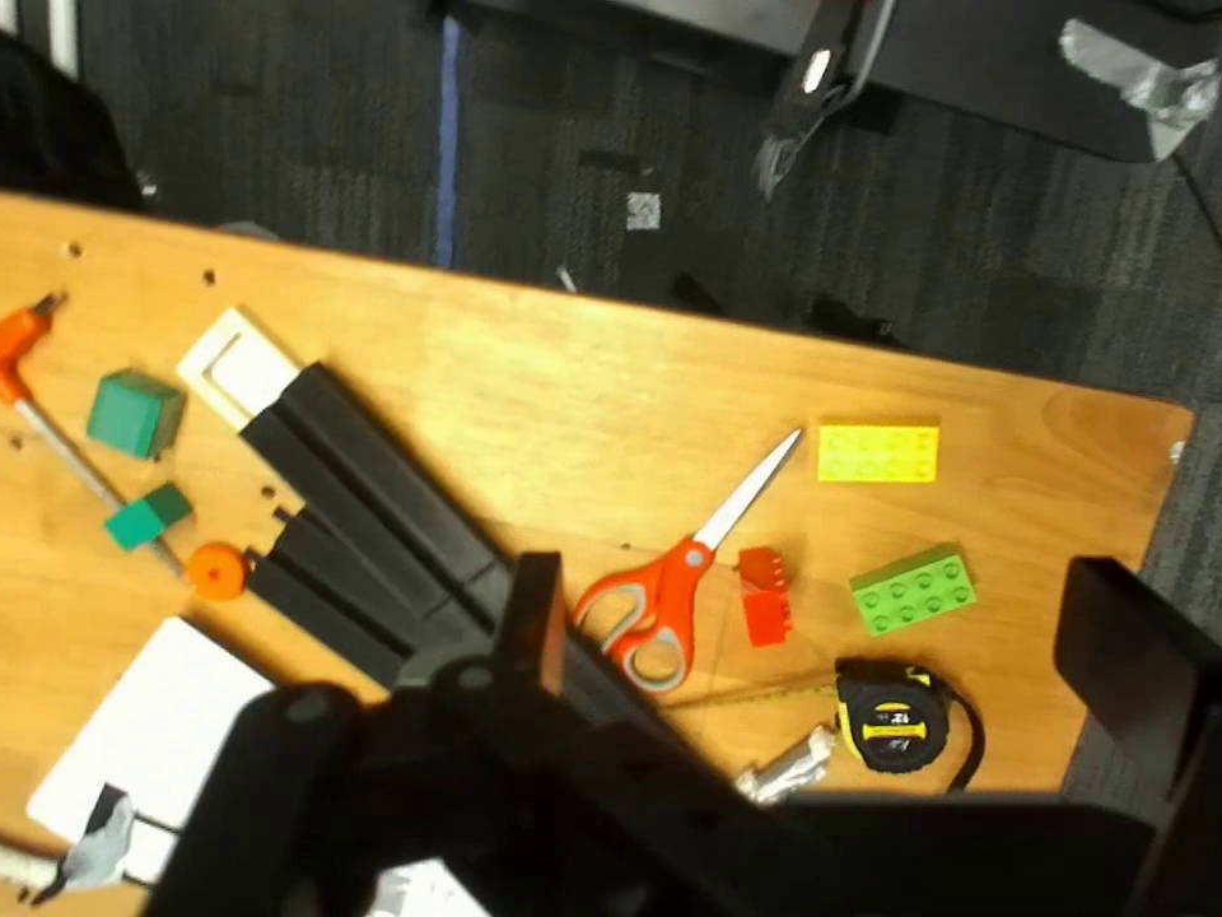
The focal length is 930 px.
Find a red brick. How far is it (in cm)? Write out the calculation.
Pixel: (763, 596)
Edges: (758, 548), (772, 645)
Apparent span = sqrt((772 - 758)^2 + (645 - 548)^2) = 98 px
Actual span ≈ 5.6 cm
Distance = focal length * actual span / apparent span = 930 * 5.6 / 98 = 53.1 cm
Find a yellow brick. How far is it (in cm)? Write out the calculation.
Pixel: (877, 454)
Edges: (817, 452), (936, 455)
Apparent span = sqrt((936 - 817)^2 + (455 - 452)^2) = 119 px
Actual span ≈ 6.5 cm
Distance = focal length * actual span / apparent span = 930 * 6.5 / 119 = 50.8 cm
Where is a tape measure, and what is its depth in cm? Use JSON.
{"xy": [895, 716], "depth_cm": 53.8}
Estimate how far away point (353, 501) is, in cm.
53.5
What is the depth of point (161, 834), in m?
0.62
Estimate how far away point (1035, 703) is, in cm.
57.1
